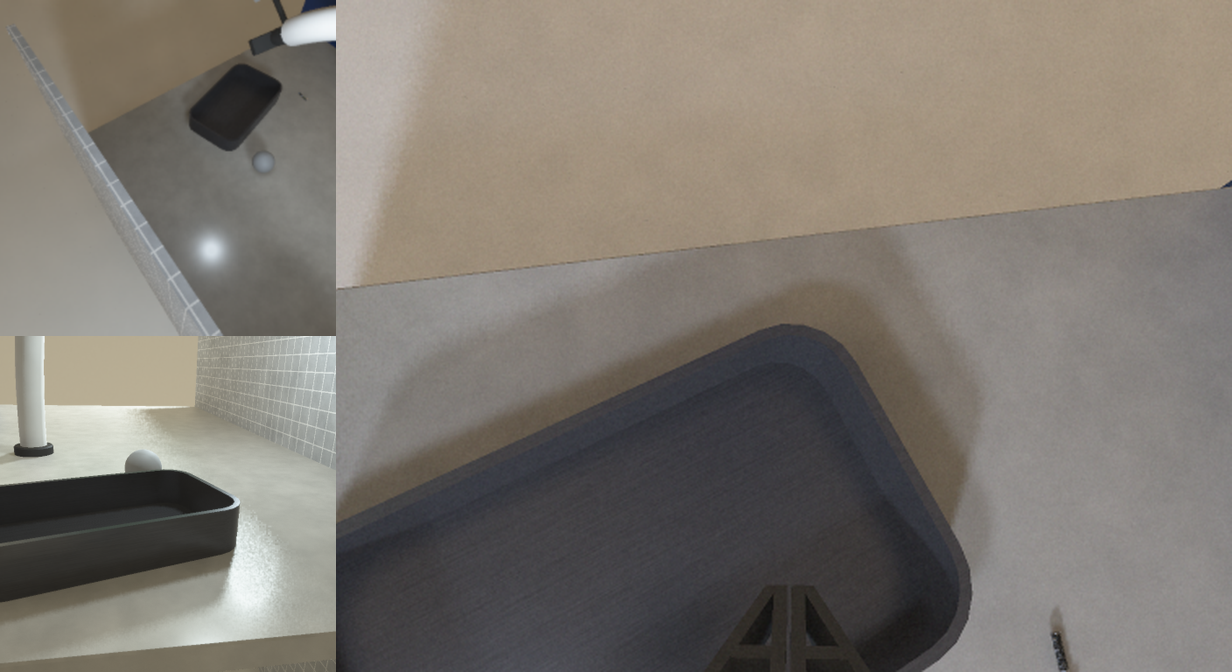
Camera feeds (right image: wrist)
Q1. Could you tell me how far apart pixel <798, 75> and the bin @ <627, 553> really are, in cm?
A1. 129 cm.

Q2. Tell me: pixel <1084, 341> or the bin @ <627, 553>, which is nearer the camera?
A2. The bin @ <627, 553>.

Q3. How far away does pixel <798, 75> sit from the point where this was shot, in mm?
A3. 1441 mm.

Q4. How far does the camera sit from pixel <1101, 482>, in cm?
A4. 42 cm.

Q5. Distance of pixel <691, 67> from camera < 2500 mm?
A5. Yes.

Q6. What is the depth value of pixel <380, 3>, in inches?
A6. 53 in.

